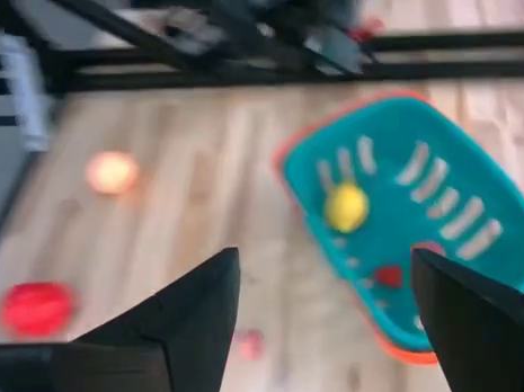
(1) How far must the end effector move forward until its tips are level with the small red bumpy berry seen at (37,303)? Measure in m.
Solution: 0.21 m.
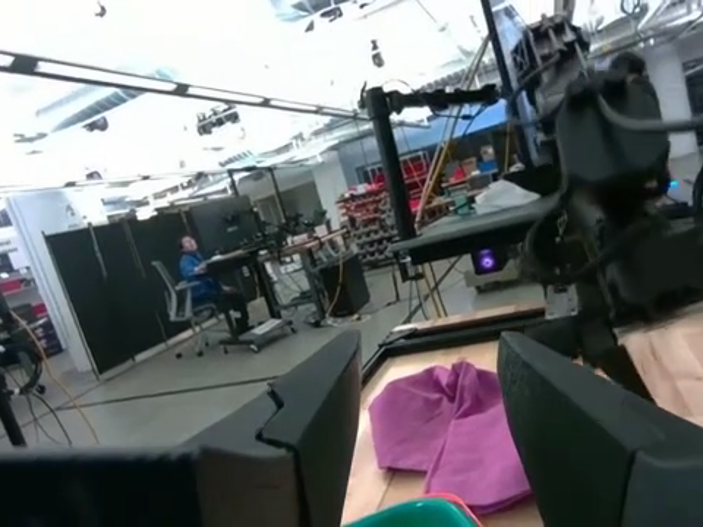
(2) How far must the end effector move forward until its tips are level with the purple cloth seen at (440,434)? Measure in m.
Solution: 0.32 m.
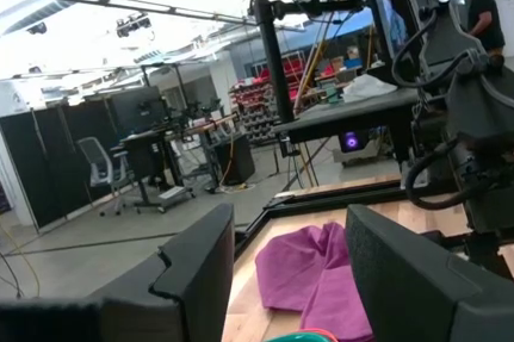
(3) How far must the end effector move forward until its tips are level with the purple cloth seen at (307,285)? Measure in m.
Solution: 0.32 m.
